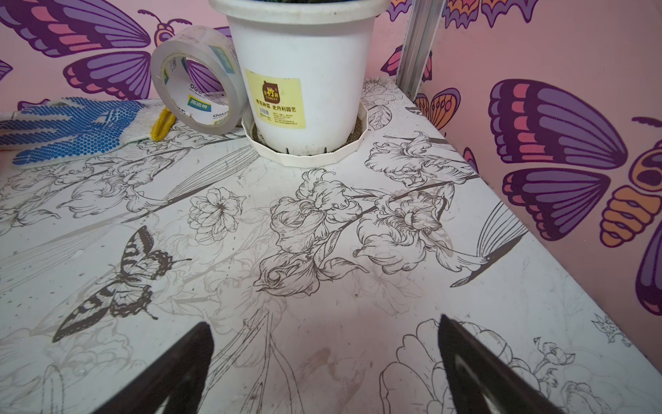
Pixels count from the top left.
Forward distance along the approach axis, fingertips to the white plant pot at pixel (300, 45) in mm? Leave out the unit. 158
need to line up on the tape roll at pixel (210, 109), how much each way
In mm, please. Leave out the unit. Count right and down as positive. [-160, -52]
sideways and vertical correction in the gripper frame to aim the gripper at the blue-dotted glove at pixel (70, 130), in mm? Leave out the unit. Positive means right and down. [-336, -32]
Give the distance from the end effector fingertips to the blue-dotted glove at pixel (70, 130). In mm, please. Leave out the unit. 417
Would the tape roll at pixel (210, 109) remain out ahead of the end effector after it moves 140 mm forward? Yes
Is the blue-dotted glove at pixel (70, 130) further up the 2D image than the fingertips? Yes
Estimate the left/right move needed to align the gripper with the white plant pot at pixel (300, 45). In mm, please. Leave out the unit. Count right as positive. -22
